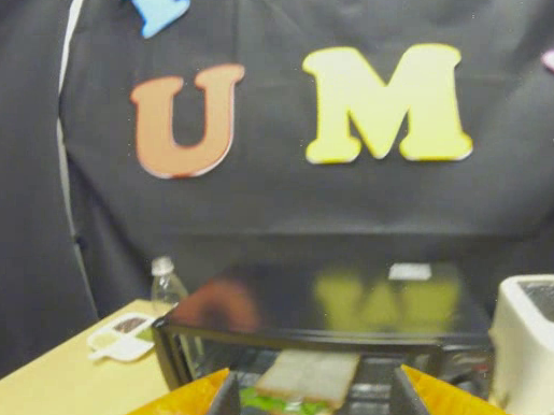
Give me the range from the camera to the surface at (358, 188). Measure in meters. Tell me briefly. Approximately 0.740 m.
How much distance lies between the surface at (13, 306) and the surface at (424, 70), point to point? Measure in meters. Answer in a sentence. They're about 1.318 m apart.
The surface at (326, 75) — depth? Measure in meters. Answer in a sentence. The surface at (326, 75) sits about 0.747 m away.
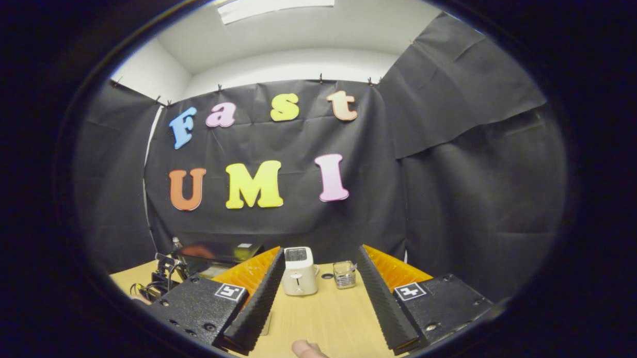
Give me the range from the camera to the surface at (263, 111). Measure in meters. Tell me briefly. Approximately 1.032 m.
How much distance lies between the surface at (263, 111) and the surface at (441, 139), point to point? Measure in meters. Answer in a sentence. They're about 1.104 m apart.
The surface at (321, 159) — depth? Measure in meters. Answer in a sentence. The surface at (321, 159) sits about 0.999 m away.
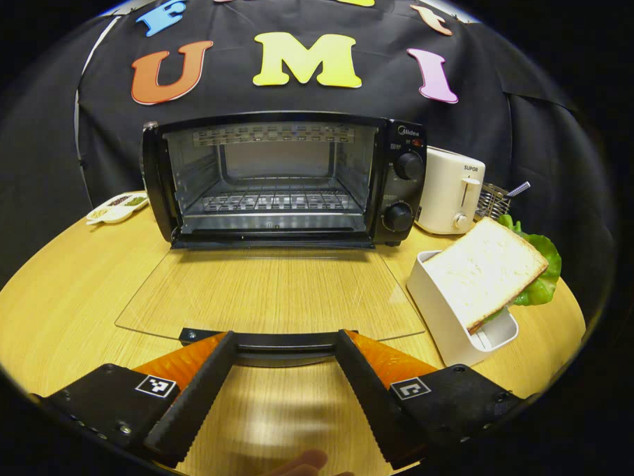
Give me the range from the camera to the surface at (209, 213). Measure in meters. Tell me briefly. Approximately 0.274 m.
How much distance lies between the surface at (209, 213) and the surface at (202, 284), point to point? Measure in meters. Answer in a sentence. They're about 0.115 m apart.
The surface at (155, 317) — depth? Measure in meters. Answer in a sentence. The surface at (155, 317) sits about 0.161 m away.
